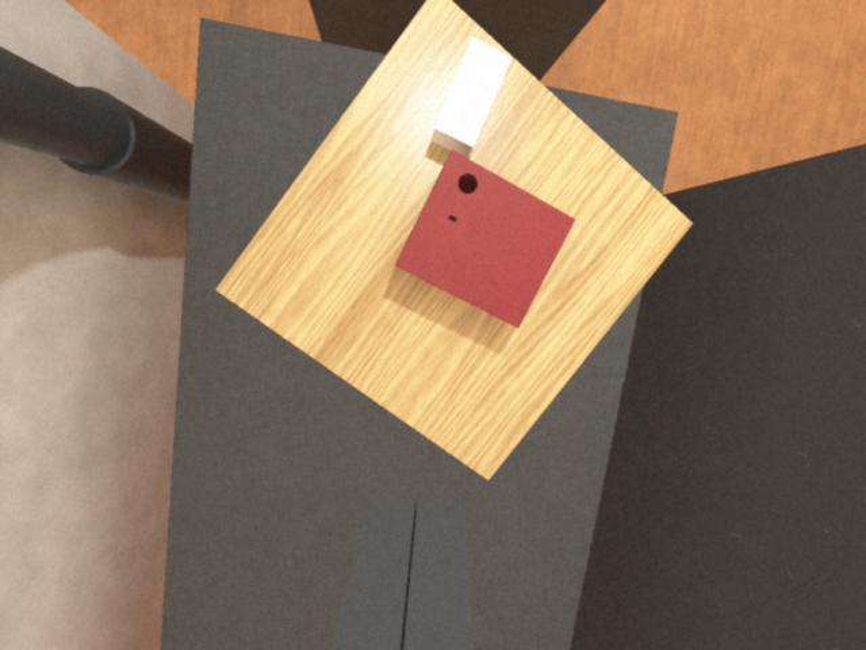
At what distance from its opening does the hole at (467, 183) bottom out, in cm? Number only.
3
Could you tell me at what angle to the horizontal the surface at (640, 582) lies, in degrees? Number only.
90
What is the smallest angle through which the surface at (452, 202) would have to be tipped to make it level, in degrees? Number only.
0
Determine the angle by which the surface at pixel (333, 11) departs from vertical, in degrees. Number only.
0
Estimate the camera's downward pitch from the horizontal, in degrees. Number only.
80
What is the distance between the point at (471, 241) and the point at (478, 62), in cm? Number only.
19
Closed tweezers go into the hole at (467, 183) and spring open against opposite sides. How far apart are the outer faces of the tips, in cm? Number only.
2
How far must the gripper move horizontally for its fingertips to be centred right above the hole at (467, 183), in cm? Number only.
18
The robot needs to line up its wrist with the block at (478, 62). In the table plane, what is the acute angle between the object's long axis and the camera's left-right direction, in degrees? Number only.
66
